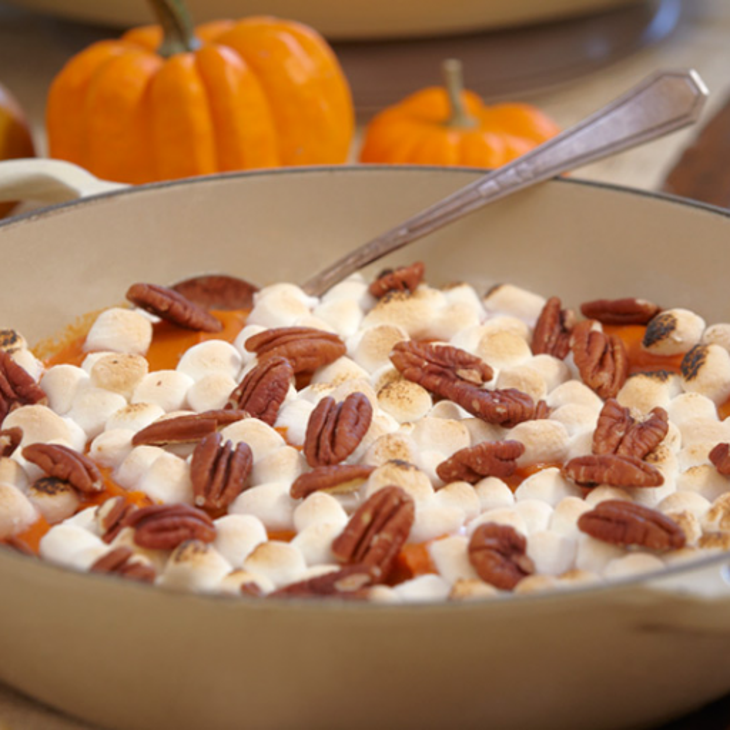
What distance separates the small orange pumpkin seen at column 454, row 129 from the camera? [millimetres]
about 712 mm
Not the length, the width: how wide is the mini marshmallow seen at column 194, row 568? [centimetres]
about 1.7 cm
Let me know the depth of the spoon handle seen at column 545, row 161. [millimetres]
about 531 mm
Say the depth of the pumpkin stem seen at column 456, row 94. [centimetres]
about 70.3 cm
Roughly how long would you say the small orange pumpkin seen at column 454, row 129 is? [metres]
about 0.084 m
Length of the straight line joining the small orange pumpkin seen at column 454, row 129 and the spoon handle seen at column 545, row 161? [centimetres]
about 18.6 cm
